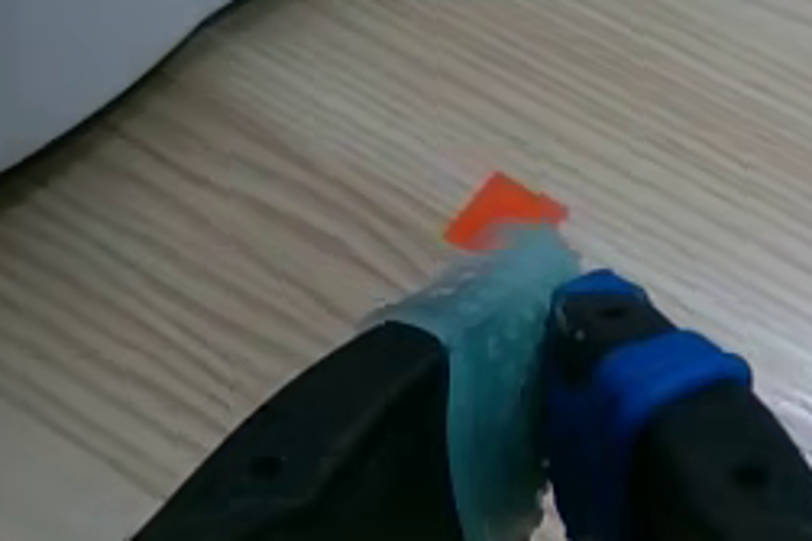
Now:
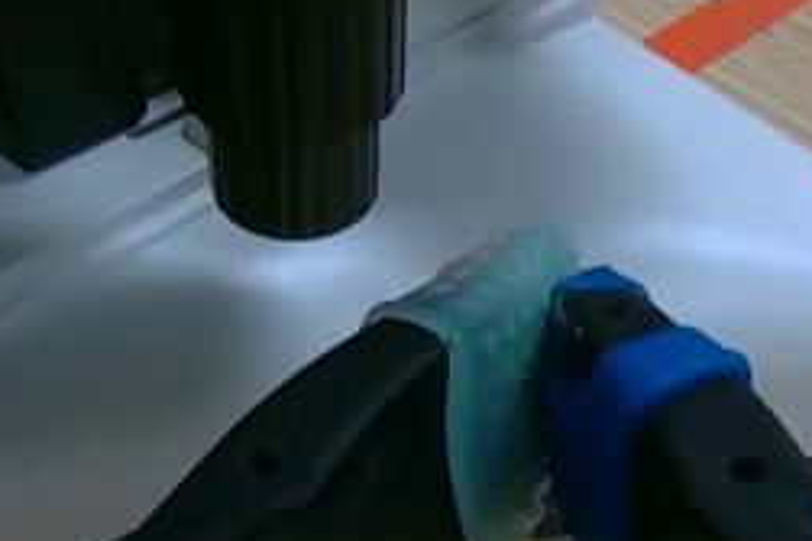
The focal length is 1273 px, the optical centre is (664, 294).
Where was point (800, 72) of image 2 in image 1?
out of view
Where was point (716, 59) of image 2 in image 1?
out of view
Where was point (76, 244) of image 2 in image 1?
out of view
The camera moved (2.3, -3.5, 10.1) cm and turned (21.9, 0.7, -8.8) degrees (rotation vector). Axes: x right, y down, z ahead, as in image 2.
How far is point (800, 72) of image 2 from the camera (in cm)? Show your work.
In image 1: out of view, so can't triangulate
Estimated depth ≈ 36.0 cm
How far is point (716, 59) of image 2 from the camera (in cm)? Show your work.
In image 1: out of view, so can't triangulate
Estimated depth ≈ 36.0 cm
